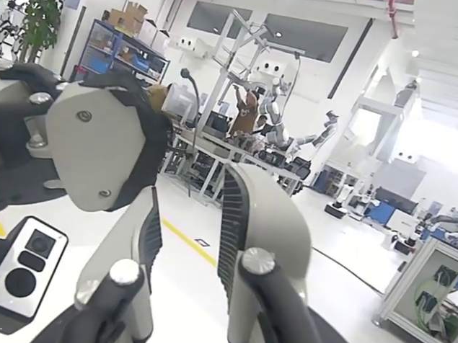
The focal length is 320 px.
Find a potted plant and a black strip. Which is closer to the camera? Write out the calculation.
Potted plant: pixel (43, 5), depth ~ 495.3 cm
Black strip: pixel (351, 58), depth ~ 644.5 cm
Compare the depths: 495.3 < 644.5
Closer to the camera: potted plant
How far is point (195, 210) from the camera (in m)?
3.742
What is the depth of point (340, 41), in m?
6.520
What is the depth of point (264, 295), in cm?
8.1
